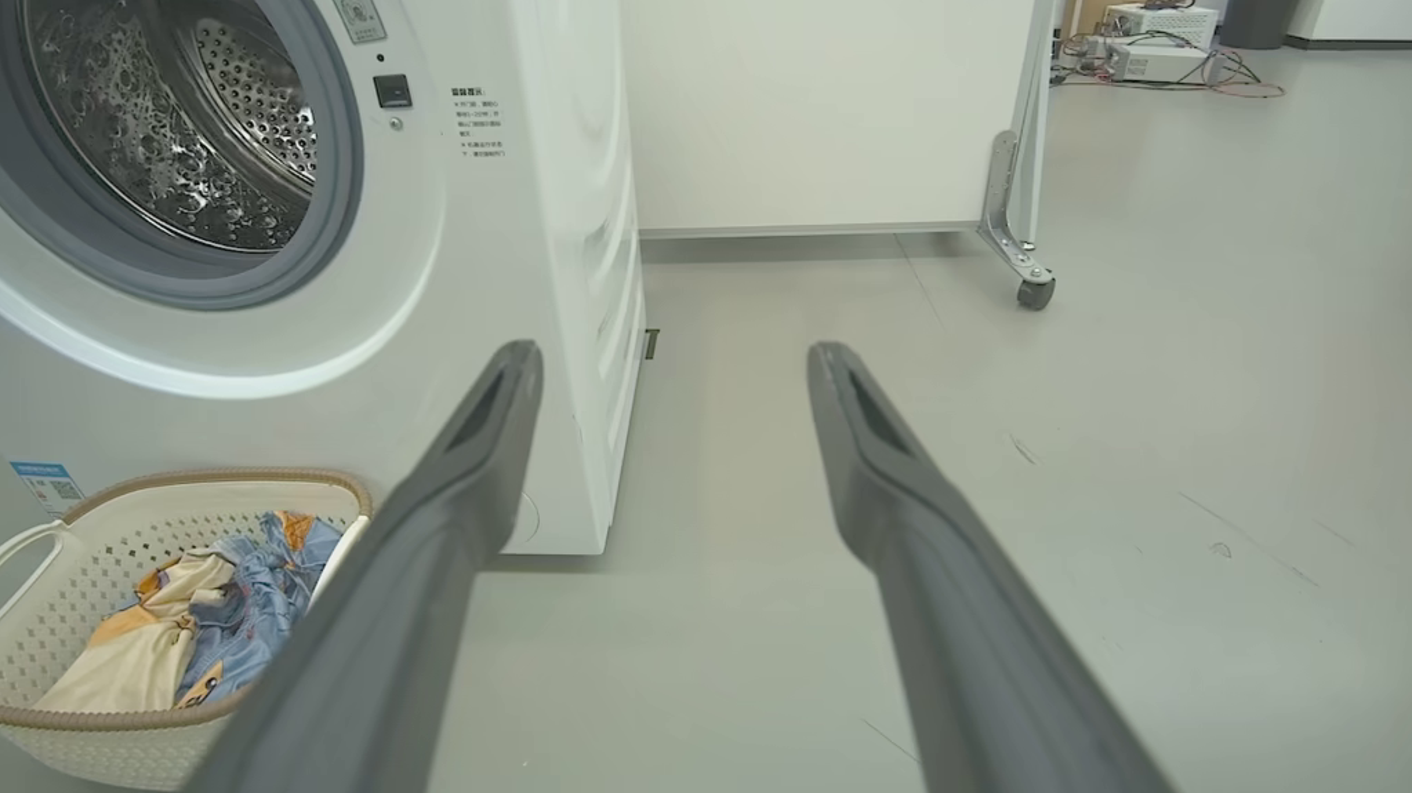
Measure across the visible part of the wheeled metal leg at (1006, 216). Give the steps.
True span ≈ 24.8 cm
Edges: (991, 160), (1031, 310)
Span in the image = √((1031 − 991)² + (310 − 160)²) = 155 px
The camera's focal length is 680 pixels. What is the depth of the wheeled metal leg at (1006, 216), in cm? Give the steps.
Distance = focal length × true span / span in the image = 680 × 24.8 / 155 = 108.8 cm
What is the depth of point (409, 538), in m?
0.075
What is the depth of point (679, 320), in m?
1.074
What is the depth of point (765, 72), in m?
1.020
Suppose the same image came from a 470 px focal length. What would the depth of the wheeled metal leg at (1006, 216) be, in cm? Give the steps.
Distance = focal length × true span / span in the image = 470 × 24.8 / 155 = 75.2 cm
